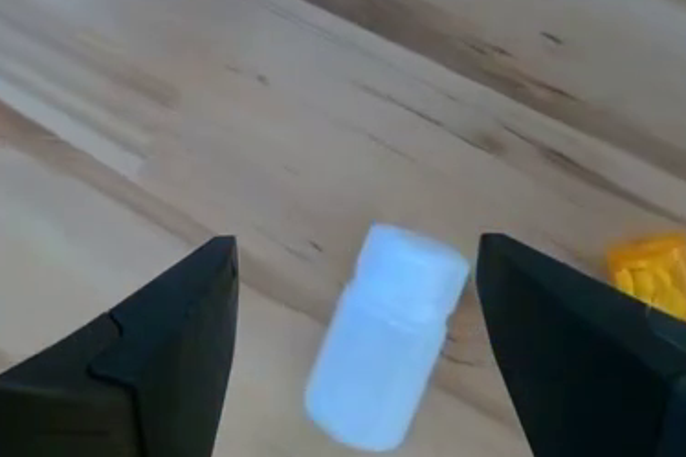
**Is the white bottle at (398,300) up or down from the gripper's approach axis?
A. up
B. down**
B. down

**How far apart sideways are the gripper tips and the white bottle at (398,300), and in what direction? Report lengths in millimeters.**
right 17 mm

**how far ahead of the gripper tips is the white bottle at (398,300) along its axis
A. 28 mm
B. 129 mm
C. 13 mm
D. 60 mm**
D. 60 mm

